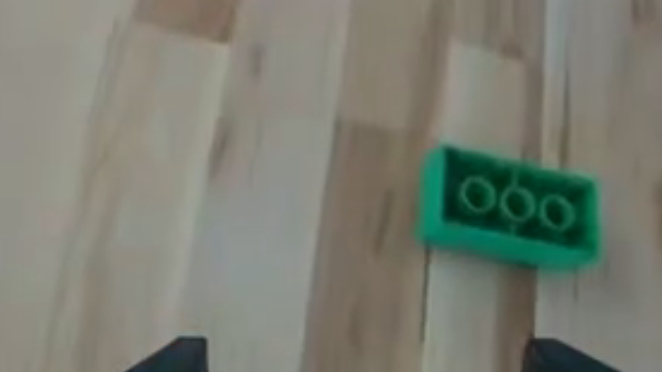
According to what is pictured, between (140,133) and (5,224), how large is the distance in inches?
2.19

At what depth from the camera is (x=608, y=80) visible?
34.7 cm

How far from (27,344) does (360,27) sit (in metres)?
0.18

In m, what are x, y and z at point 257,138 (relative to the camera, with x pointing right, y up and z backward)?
(-0.027, 0.017, -0.288)

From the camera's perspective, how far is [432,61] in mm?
324

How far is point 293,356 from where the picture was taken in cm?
26.2

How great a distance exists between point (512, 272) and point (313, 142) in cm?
9.1

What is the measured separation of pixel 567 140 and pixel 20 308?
223 mm

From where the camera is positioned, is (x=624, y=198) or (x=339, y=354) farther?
(x=624, y=198)

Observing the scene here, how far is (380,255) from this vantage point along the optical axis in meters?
0.28

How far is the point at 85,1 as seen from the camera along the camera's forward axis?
0.29m

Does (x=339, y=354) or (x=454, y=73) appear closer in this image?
(x=339, y=354)

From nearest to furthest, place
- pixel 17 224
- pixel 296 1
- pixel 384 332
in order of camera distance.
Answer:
pixel 17 224
pixel 384 332
pixel 296 1

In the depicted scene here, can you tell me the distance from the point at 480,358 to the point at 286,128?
0.11 meters

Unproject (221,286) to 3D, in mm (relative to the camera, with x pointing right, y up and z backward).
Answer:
(-37, -35, -263)

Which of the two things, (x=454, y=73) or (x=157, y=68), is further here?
(x=454, y=73)

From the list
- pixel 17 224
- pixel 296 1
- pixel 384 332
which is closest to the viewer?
pixel 17 224

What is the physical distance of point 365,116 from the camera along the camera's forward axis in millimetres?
305

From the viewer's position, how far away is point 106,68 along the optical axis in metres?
0.28

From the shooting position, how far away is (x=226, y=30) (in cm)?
30.2

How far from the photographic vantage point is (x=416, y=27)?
1.076 feet

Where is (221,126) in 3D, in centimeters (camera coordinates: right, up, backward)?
(-4.0, 2.2, -28.6)

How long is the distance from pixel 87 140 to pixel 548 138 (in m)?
0.18
